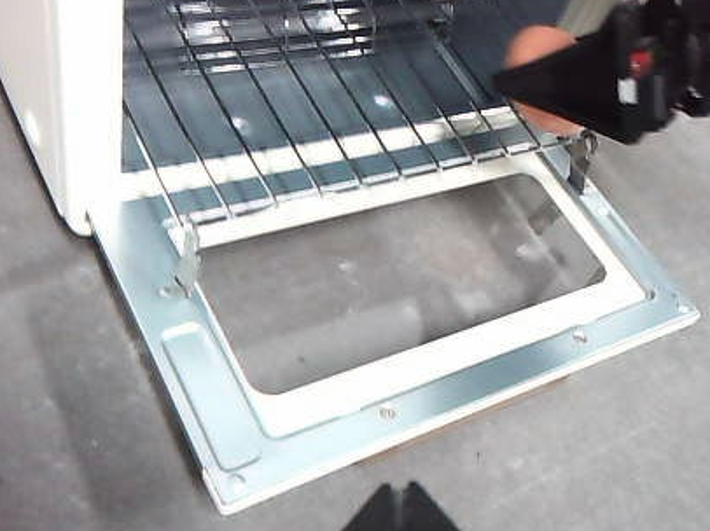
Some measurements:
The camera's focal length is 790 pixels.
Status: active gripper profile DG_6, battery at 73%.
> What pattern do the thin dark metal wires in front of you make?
They form a row of roughly parallel bars, like a grid or grille.
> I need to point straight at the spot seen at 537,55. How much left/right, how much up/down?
68 mm right, 53 mm up
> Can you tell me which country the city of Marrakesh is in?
Marrakesh is in Morocco.
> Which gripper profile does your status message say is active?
The active gripper profile is DG_6.
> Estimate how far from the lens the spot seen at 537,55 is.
407 mm
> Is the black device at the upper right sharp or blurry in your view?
It looks somewhat blurry.
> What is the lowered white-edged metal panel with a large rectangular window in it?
It is the open door of a small oven, such as a toaster oven.
